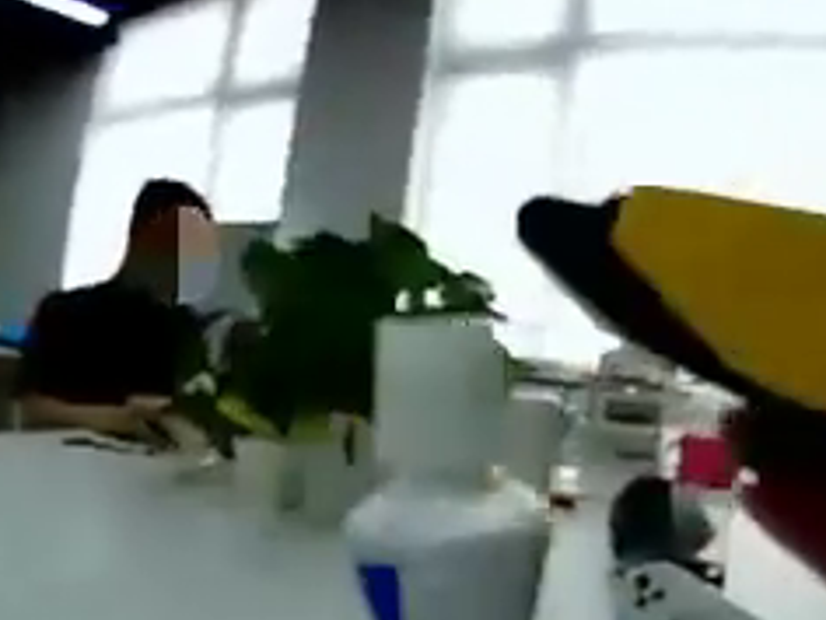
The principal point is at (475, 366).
How many cm is the potted plant from the camera along each axis? The axes are x right, y down, z forward; give signed x, y, z. -> -22.2, 5.2, 84.6
